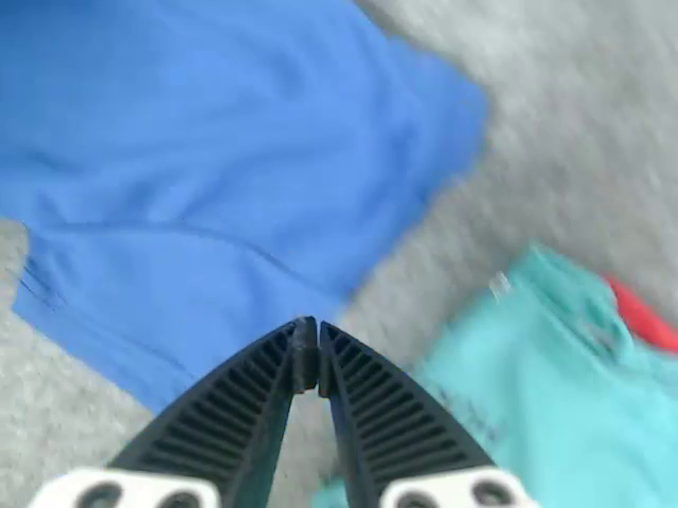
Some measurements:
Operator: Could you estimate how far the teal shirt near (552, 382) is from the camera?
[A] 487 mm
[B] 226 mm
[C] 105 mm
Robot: [B] 226 mm
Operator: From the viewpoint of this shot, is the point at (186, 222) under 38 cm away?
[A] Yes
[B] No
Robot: [A] Yes
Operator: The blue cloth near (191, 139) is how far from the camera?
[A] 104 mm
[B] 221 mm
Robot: [B] 221 mm
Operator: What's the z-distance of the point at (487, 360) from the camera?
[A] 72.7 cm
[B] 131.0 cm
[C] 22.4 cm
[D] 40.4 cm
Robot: [C] 22.4 cm
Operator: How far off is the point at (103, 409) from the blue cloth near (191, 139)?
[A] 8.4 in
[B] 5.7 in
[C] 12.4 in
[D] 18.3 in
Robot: [B] 5.7 in
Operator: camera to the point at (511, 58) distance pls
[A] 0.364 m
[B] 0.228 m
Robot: [B] 0.228 m
